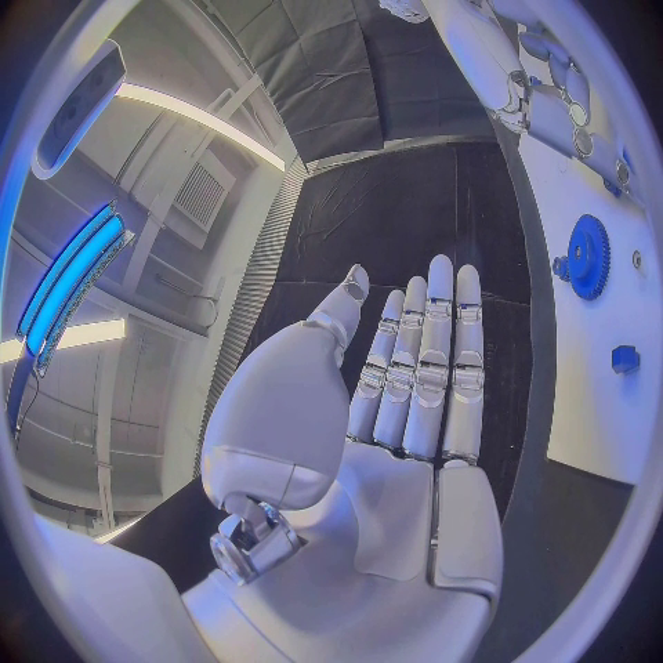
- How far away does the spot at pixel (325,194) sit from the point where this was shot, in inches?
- That's 43.9 in.
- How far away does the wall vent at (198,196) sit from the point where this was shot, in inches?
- That's 56.0 in.
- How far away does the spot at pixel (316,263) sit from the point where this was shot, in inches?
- That's 39.7 in.
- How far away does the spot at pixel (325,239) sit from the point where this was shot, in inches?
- That's 40.1 in.
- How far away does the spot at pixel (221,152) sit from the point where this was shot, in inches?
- That's 59.7 in.
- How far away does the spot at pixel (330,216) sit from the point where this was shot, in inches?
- That's 40.9 in.
